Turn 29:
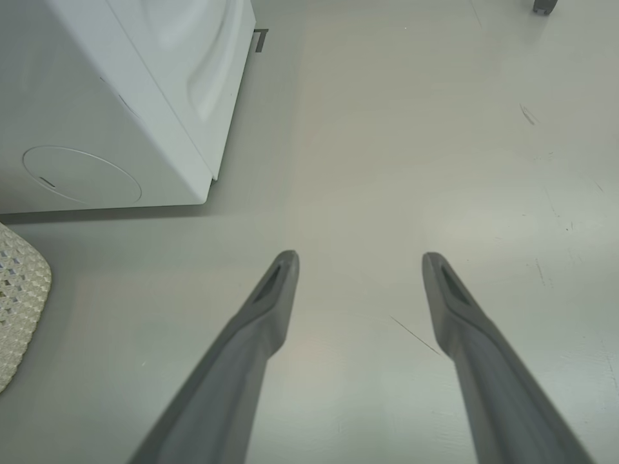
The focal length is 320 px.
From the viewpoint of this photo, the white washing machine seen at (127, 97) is 280 millimeters away.
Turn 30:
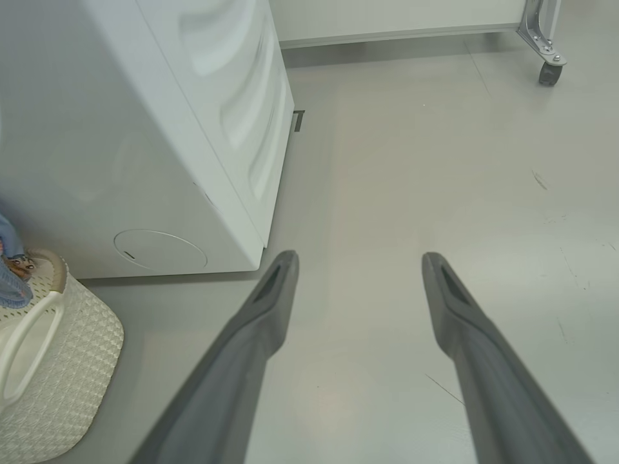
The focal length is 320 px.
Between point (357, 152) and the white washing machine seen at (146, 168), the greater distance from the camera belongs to point (357, 152).
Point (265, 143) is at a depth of 527 millimeters.
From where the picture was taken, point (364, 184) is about 582 millimeters away.
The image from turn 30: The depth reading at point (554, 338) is 369 millimeters.
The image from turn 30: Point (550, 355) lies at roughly 358 millimeters from the camera.
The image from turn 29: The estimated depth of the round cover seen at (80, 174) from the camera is 364 millimeters.
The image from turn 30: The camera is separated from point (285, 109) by 650 millimeters.
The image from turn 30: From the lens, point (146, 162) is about 309 millimeters away.
